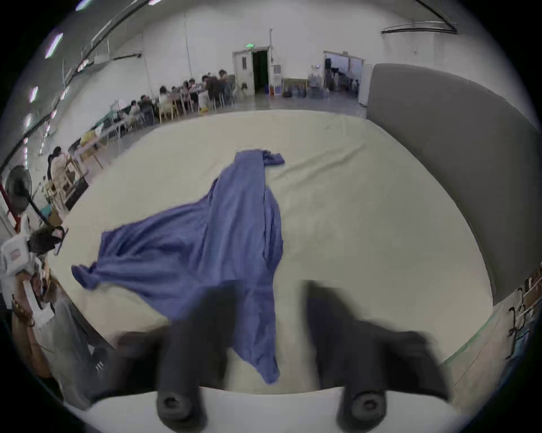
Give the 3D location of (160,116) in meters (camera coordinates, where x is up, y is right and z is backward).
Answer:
(3.298, -3.620, -3.754)

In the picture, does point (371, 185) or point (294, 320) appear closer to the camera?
point (294, 320)

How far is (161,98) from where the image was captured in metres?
3.263

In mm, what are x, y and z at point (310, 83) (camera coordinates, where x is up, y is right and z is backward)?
(5012, 1509, -4566)

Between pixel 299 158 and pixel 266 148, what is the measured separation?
5.56 inches

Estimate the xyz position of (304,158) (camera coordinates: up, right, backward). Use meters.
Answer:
(0.197, 0.113, -0.512)

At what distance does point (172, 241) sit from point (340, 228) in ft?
1.182

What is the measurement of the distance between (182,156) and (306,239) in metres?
0.609

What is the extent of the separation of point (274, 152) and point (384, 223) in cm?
42.7

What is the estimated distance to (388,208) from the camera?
351mm

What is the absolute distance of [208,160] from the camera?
0.537 meters

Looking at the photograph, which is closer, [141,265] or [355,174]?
[141,265]

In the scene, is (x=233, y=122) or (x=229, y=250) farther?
(x=233, y=122)

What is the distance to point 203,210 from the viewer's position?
0.365 meters

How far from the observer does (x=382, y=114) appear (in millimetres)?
787

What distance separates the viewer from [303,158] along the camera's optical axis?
0.513 metres

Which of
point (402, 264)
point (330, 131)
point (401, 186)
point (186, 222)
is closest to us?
point (402, 264)

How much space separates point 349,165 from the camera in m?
0.481

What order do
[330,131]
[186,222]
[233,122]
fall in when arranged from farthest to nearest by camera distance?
1. [233,122]
2. [330,131]
3. [186,222]

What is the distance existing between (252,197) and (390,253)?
0.331 meters

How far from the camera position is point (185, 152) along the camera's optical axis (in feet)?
2.030

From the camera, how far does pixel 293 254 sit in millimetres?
287

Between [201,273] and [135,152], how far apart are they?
3.546 ft
